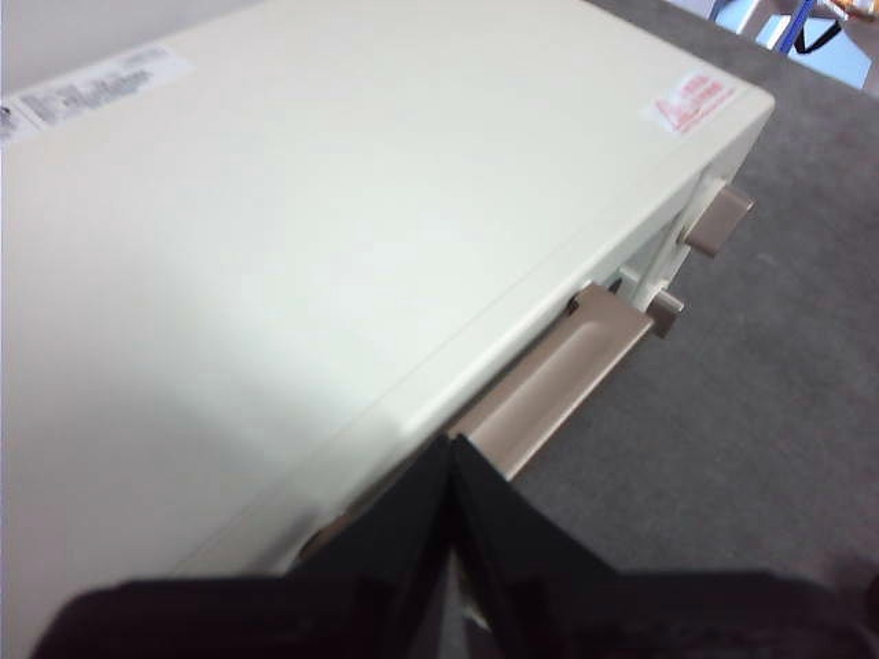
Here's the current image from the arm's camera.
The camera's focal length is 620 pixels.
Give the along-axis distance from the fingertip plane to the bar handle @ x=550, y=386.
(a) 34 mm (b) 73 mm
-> b
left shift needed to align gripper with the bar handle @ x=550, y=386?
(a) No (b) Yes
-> a
